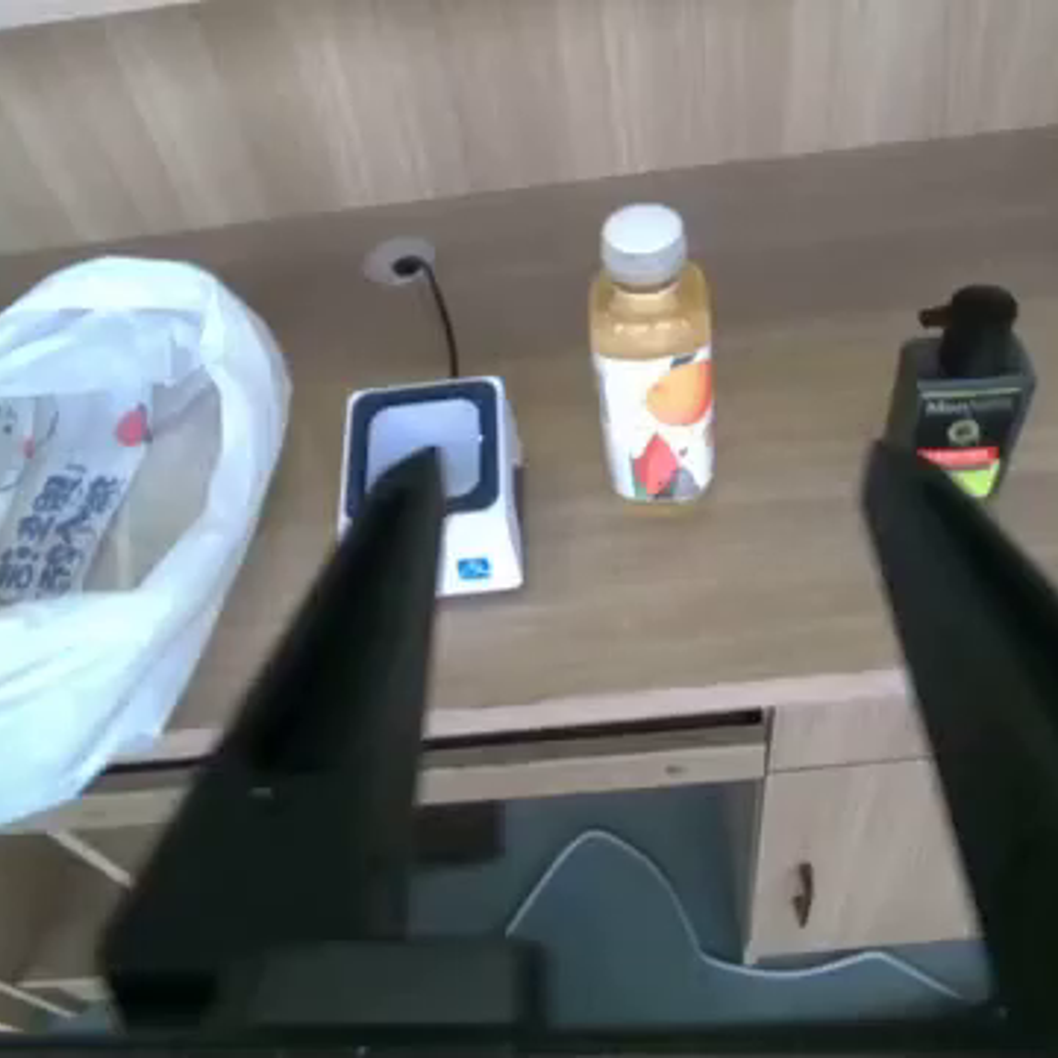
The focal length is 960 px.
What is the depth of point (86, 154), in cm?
75.1
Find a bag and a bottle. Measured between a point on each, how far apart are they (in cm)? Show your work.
Bag: pixel (69, 504), depth ≈ 62.0 cm
Bottle: pixel (650, 321), depth ≈ 47.0 cm
Offset in the image plane ≈ 38.1 cm
Depth offset = 62.0 - 47.0 = 15.0 cm
Total distance = √(offset in the image plane² + depth offset²) = √(38.1² + 15.0²) = 40.9 cm
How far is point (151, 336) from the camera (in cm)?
62.8
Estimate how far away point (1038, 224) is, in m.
0.71
